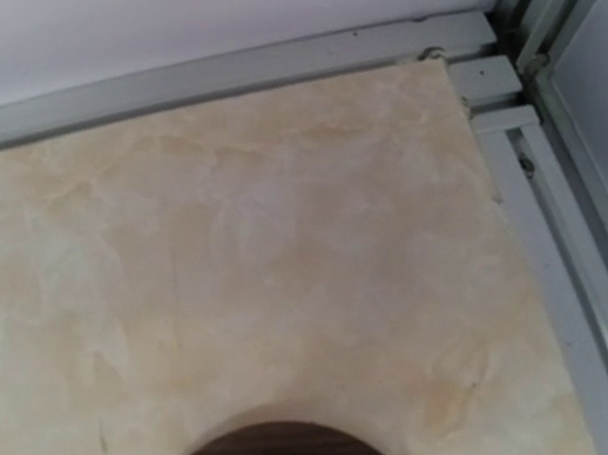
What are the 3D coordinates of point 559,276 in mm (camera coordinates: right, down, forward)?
(105, 20, 235)

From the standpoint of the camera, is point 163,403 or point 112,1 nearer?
point 163,403

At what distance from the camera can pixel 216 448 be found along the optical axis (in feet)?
0.606

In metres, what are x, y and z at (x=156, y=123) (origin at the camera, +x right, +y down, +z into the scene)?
(-0.060, -0.042, 0.236)

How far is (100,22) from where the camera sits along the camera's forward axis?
0.229 metres

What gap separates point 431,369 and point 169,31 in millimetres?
173

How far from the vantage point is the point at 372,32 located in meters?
0.274

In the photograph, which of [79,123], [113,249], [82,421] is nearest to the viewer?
[82,421]

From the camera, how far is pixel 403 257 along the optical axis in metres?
0.219

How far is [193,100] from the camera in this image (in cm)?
25.3

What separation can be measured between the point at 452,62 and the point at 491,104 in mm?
27

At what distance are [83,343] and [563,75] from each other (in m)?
0.257

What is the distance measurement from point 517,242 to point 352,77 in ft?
0.314

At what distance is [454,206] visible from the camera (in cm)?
22.8

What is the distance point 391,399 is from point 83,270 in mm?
119

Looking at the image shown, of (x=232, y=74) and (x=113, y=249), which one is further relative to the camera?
(x=232, y=74)

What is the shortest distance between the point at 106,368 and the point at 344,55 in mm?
168

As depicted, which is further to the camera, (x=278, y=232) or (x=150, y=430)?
(x=278, y=232)

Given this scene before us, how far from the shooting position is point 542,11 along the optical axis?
26.9 centimetres

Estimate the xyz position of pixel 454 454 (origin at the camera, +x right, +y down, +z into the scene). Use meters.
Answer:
(0.051, 0.077, 0.193)

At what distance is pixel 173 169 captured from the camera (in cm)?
22.9

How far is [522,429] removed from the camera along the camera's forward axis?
0.197 meters

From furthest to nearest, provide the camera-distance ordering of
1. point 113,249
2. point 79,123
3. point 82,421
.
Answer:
1. point 79,123
2. point 113,249
3. point 82,421
